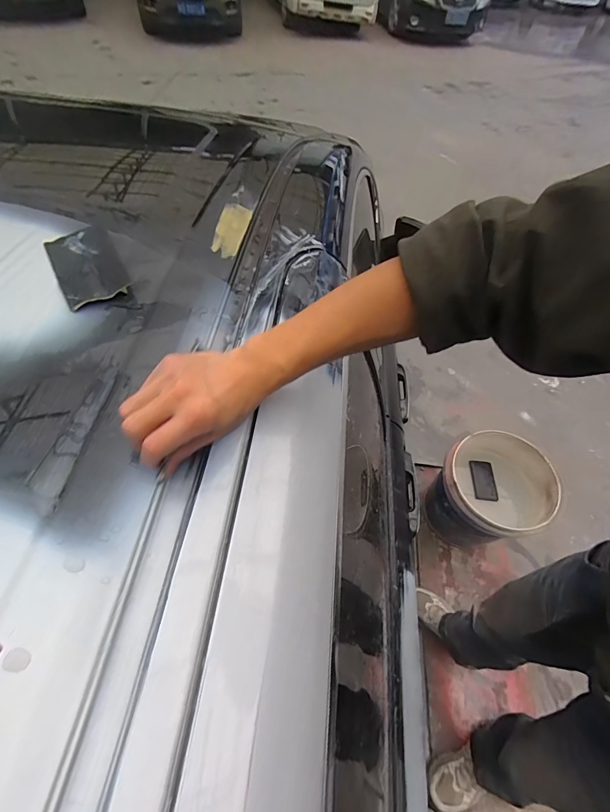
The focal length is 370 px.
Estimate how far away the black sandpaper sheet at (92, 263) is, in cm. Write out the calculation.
Endpoints: (76, 230), (104, 302)
Actual span ≈ 9.5 cm
Span in the image = √((104 − 76)² + (302 − 230)²) = 77 px
Distance = focal length × actual span ÷ span in the image = 370 × 9.5 ÷ 77 = 45.6 cm
